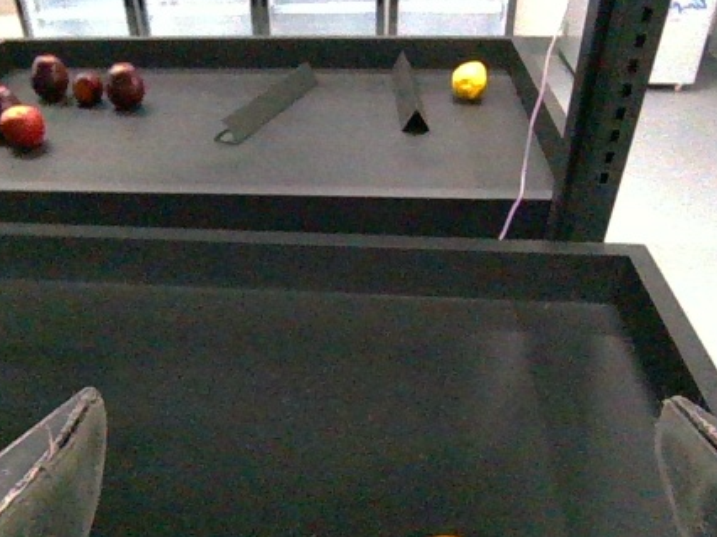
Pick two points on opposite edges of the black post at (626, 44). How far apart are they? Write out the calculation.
Actual size: about 7.1 cm
Opposite edges: (585, 33), (656, 53)
Apparent size = sqrt((656 - 585)^2 + (53 - 33)^2) = 74 px
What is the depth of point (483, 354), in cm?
71.6
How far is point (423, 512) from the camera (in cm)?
54.7
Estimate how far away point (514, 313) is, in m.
0.77
